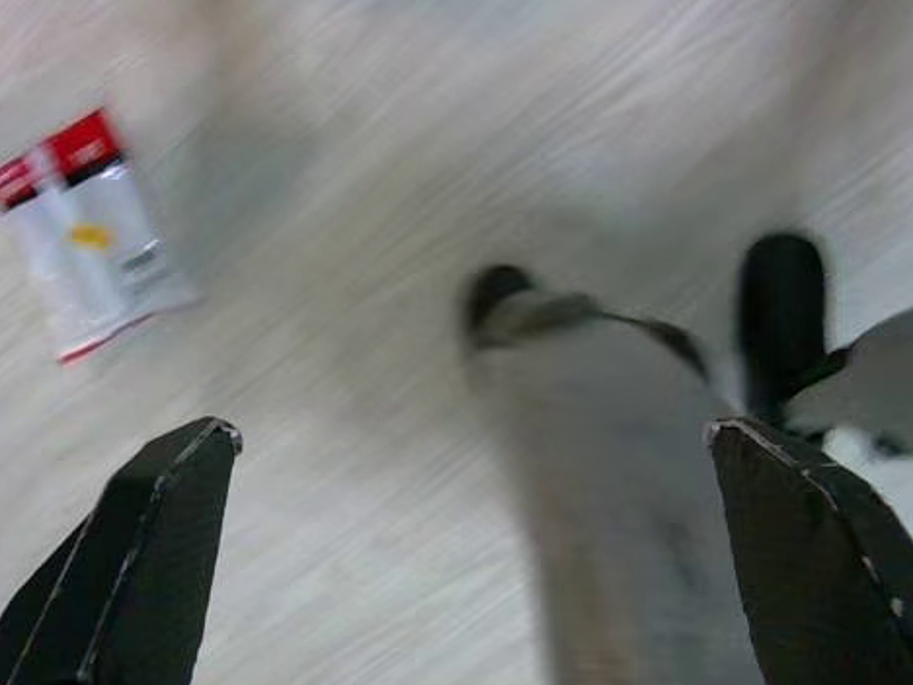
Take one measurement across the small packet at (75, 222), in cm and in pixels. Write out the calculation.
Physical size ≈ 15.5 cm
Opposite edges: (36, 145), (127, 325)
Size in pixels = √((127 − 36)² + (325 − 145)²) = 202 px
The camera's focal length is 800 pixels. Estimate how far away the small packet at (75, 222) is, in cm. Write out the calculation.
Distance from the camera = focal length × physical size / size in pixels = 800 × 15.5 / 202 = 61.4 cm
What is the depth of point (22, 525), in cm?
68.0
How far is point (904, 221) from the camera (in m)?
0.611
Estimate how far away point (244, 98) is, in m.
0.614
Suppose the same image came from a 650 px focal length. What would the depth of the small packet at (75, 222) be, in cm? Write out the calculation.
Distance from the camera = focal length × physical size / size in pixels = 650 × 15.5 / 202 = 49.9 cm
